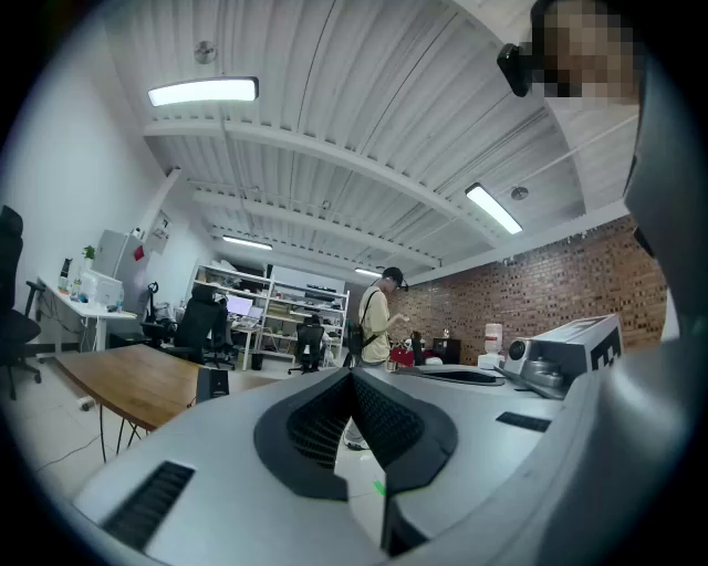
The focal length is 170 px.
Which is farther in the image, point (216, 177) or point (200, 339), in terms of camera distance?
point (216, 177)

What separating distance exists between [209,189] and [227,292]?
7.399 ft

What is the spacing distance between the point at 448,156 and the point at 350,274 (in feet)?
13.08

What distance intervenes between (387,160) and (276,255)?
378.8cm

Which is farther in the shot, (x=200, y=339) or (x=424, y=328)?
(x=424, y=328)

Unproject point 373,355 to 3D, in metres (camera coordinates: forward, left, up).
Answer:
(1.492, -0.193, -0.699)

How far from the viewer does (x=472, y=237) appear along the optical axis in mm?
2721

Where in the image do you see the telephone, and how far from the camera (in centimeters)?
(211, 383), 44.5 centimeters

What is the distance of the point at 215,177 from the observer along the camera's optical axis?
202.0 cm

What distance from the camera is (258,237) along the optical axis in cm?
394.6

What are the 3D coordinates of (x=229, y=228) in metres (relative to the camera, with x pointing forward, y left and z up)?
(3.595, 3.147, 1.364)

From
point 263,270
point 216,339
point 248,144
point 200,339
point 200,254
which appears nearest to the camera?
point 200,339

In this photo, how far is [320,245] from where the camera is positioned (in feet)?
13.51

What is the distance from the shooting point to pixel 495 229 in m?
2.38

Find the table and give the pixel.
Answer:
(133,376)

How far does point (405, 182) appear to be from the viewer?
5.914ft

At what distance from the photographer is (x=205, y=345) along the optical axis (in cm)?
195.8

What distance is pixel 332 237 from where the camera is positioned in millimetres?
3628

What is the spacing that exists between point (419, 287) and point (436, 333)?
4.360 ft
